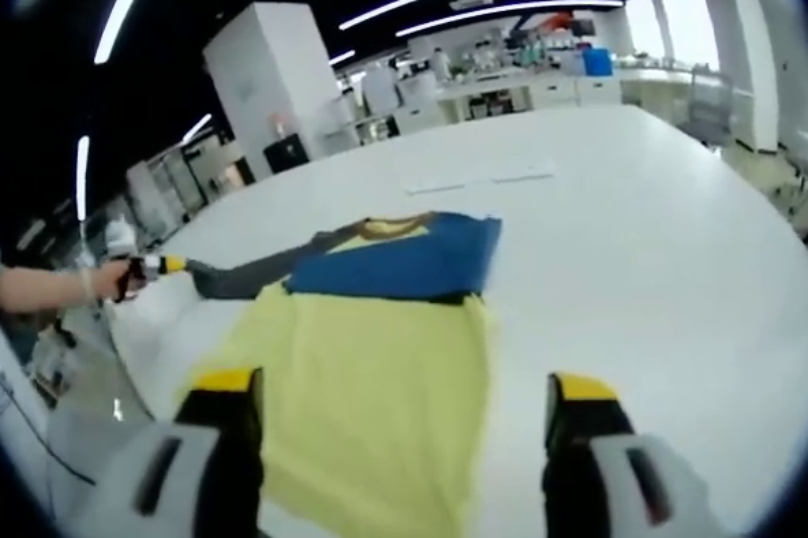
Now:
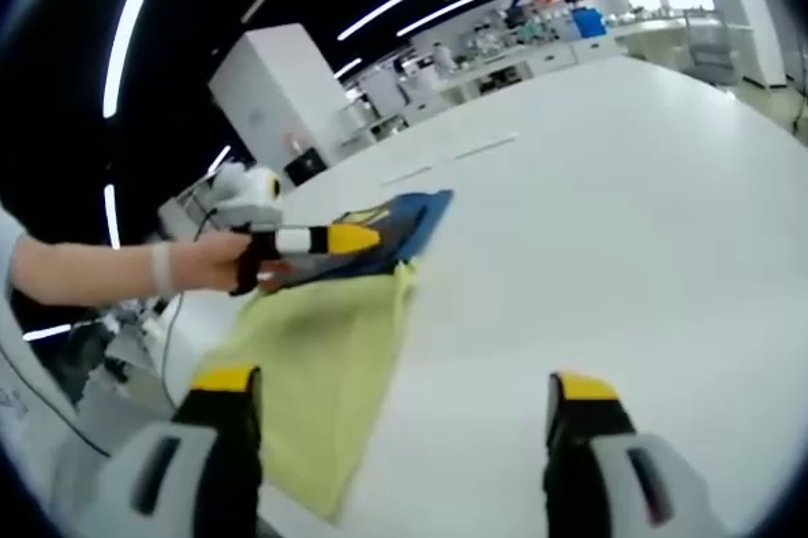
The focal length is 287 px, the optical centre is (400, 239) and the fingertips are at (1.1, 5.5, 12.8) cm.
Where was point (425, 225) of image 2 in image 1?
[483, 254]
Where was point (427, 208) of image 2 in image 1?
[480, 235]
